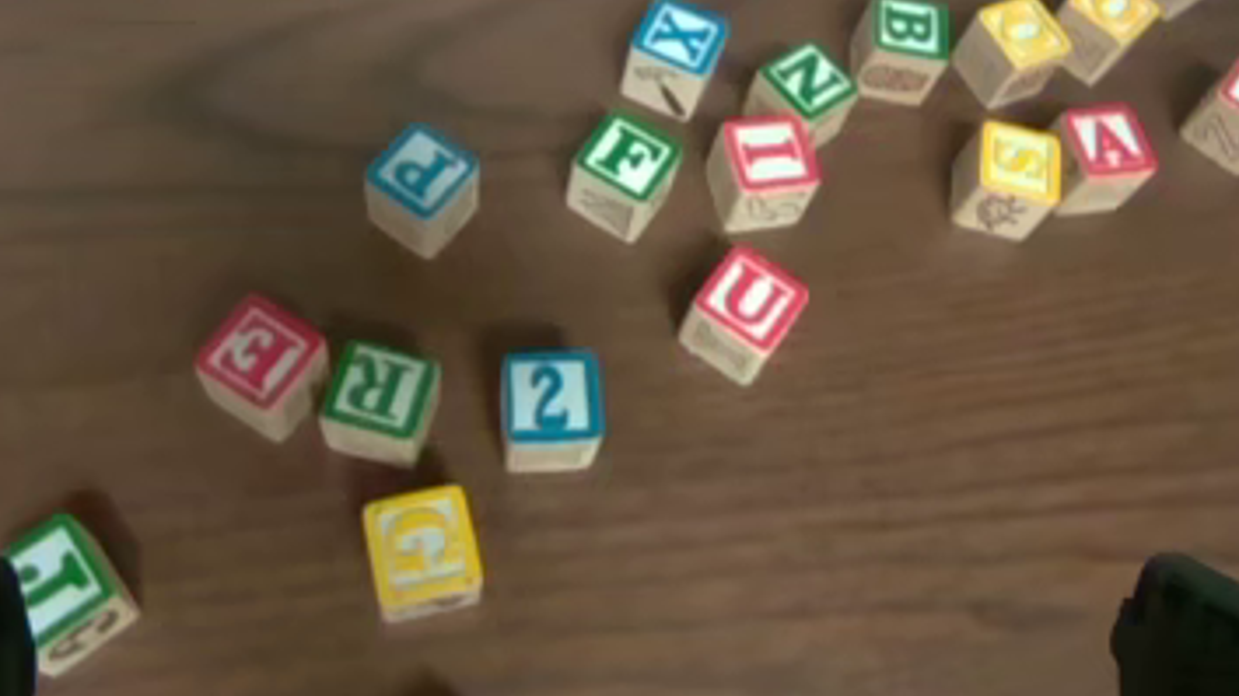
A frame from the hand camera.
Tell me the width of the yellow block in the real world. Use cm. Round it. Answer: 3 centimetres
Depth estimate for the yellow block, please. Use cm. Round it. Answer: 33 centimetres
